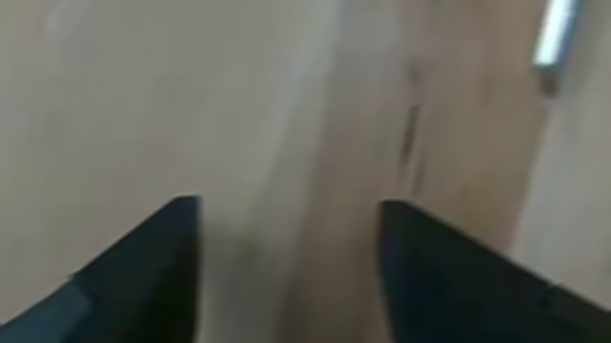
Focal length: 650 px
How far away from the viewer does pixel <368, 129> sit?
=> Pixel <368, 129> appears at a camera distance of 4.8 inches.
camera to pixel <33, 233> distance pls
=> The scene depth at pixel <33, 233> is 4.4 inches.
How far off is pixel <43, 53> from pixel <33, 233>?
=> From pixel <33, 233> to pixel <43, 53> it is 1.3 inches.
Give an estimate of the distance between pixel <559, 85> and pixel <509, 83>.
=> The 3D distance between pixel <559, 85> and pixel <509, 83> comes to 0.4 inches.
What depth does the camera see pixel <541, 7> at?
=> Pixel <541, 7> has a depth from the camera of 5.1 inches.
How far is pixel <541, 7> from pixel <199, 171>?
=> The straight-line distance between pixel <541, 7> and pixel <199, 171> is 2.9 inches.
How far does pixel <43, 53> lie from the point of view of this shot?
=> Pixel <43, 53> has a depth from the camera of 4.6 inches.
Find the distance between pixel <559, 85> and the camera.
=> Judging by eye, pixel <559, 85> is 5.0 inches from the camera.
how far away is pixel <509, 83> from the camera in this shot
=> The image puts pixel <509, 83> at a depth of 5.0 inches.
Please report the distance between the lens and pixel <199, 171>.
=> The distance between the lens and pixel <199, 171> is 4.6 inches.
